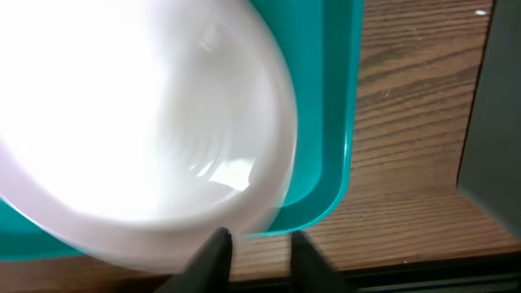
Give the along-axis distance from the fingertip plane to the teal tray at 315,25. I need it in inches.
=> The gripper's remaining advance to be level with the teal tray at 315,25 is 3.3 inches.
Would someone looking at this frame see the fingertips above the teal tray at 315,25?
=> No.
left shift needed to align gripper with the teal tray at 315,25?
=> No
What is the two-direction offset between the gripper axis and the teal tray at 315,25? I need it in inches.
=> The sideways and vertical offset from the gripper's axis to the teal tray at 315,25 is 1.2 inches right and 2.7 inches up.
